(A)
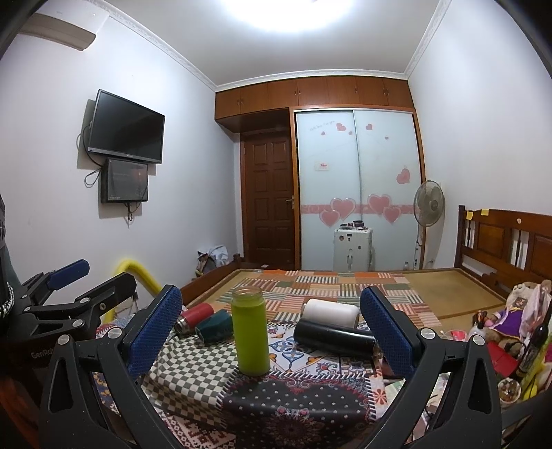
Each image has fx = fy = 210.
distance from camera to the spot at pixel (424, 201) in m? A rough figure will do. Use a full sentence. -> The camera is separated from the spot at pixel (424, 201) by 1.5 m.
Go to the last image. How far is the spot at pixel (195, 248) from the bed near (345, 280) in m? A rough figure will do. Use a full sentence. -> The estimated distance from the bed near (345, 280) to the spot at pixel (195, 248) is 1.6 m.
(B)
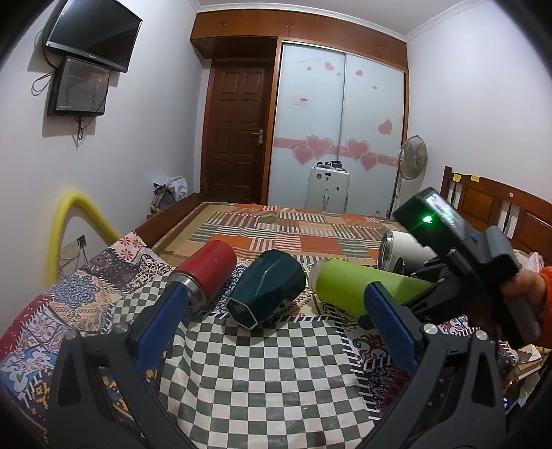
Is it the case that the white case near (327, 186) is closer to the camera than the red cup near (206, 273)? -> no
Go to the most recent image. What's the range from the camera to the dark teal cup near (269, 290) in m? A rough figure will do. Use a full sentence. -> The dark teal cup near (269, 290) sits 0.2 m from the camera.
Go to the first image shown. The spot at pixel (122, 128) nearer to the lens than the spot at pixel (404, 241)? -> yes
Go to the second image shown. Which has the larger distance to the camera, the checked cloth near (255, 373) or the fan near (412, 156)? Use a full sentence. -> Of the checked cloth near (255, 373) and the fan near (412, 156), the more distant from the viewpoint is the fan.
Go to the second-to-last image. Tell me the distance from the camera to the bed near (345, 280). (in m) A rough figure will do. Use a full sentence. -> The depth at the bed near (345, 280) is 1.4 m.
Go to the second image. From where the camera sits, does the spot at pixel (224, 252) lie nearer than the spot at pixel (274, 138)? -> yes
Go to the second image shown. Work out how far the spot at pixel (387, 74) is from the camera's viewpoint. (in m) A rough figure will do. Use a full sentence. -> The camera is separated from the spot at pixel (387, 74) by 1.7 m.
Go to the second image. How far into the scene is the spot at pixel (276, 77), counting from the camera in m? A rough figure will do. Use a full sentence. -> The spot at pixel (276, 77) lies at roughly 1.8 m from the camera.
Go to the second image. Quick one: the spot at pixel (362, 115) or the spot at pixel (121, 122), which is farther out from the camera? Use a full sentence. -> Of the spot at pixel (121, 122) and the spot at pixel (362, 115), the more distant from the viewpoint is the spot at pixel (362, 115).
